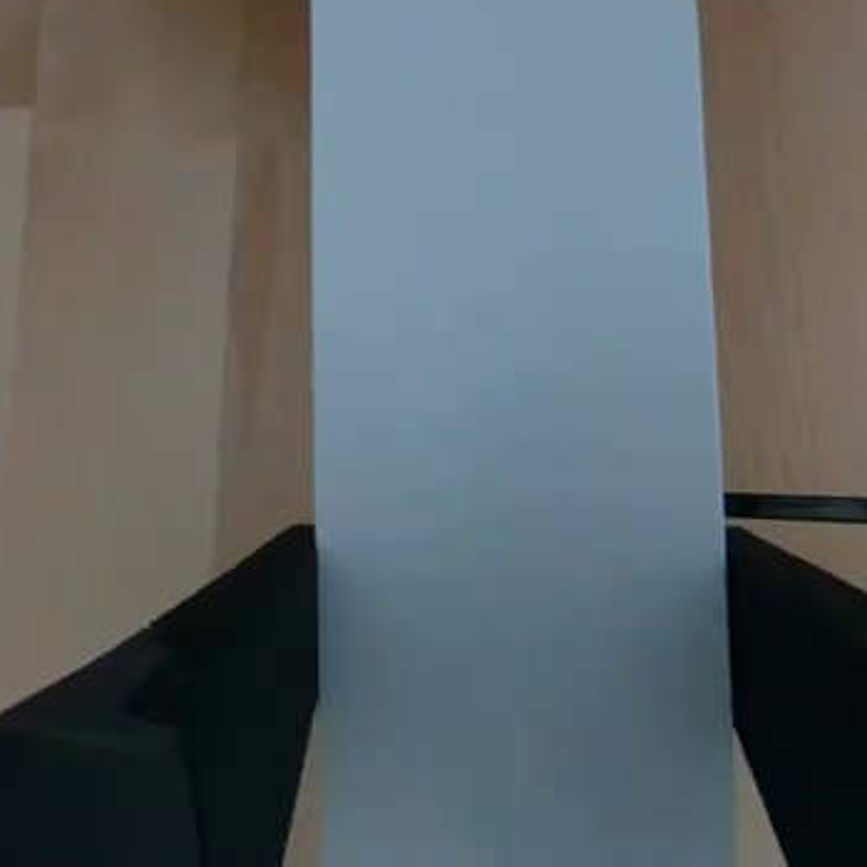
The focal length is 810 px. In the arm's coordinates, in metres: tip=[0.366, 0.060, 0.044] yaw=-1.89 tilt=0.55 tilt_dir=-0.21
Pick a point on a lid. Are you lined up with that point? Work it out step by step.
Lid: pixel (508, 346)
Spot straight below the gripper: (519, 558)
Error right in the image ≈ -0.002 m
Error up in the image ≈ 0.026 m
Image right, in the arm's axes = (cos(yaw), sin(yaw)) = (cos(-1.89), sin(-1.89)) = (-0.314, -0.949)
Image up, in the arm's axes = (-sin(yaw), cos(yaw)) = (0.949, -0.314)
Move = error right × image right + error up × image up = -0.002 × (-0.314, -0.949) + 0.026 × (0.949, -0.314) = (0.025, -0.006) m
Target = tip + move = (0.366, 0.060) + (0.025, -0.006) = (0.391, 0.054) m
Distance to move = √(0.025² + (-0.006)²) = 0.026 m
Lined up (within 0.02 m)? 0.026 ≥ 0.02, so no
